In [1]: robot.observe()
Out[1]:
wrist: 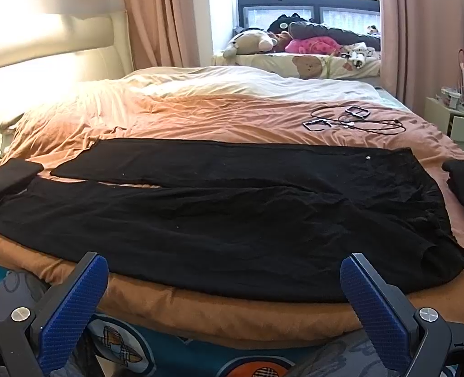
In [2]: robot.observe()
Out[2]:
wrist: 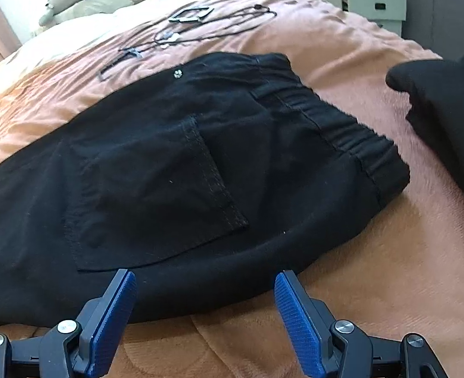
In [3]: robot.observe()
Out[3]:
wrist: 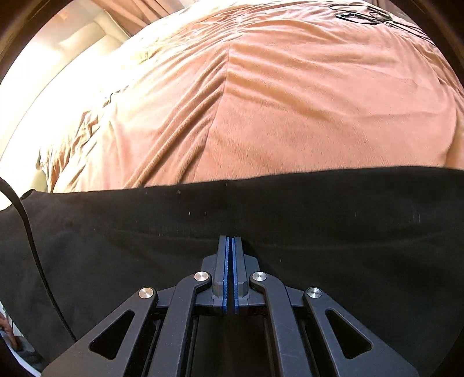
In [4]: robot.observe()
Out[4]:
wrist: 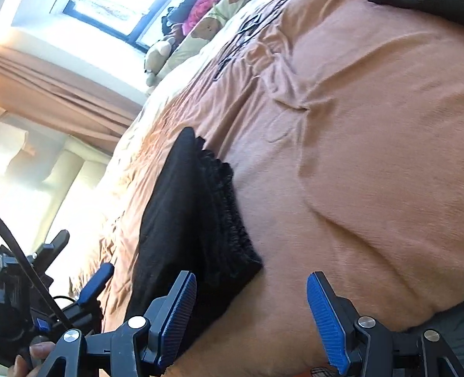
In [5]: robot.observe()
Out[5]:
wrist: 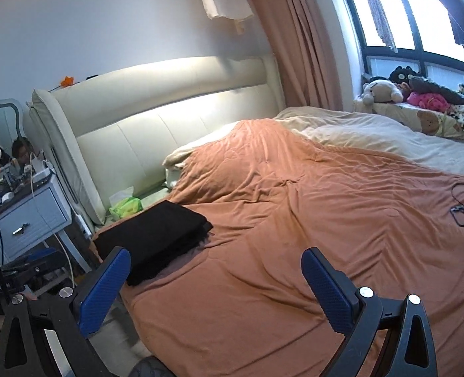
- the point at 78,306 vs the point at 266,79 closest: point at 78,306
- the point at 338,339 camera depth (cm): 22
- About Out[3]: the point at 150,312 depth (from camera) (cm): 6
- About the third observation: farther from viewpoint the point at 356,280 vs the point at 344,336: point at 356,280
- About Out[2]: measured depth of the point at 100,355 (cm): 6
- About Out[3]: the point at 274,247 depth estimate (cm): 12
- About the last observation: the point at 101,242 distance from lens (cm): 47
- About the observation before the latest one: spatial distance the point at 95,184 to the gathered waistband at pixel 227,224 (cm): 154
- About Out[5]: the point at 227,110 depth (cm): 111
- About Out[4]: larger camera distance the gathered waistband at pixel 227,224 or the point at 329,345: gathered waistband at pixel 227,224
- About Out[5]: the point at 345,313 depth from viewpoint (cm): 7
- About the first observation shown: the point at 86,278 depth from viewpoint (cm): 9
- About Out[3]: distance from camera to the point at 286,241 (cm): 11
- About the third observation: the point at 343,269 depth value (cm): 9
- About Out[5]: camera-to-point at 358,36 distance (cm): 105
